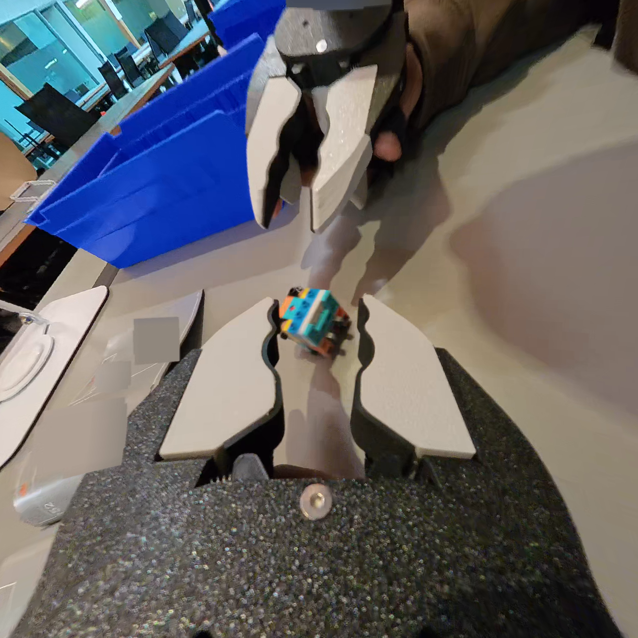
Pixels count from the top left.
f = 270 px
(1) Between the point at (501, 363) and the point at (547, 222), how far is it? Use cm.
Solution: 10.1 centimetres
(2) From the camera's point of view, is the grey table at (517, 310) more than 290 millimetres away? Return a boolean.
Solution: false
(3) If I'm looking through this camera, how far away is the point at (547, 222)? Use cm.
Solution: 16.8 centimetres
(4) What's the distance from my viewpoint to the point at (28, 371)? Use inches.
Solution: 12.4 inches
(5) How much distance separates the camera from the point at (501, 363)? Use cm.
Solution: 14.0 centimetres
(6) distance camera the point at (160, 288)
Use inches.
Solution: 12.4 inches
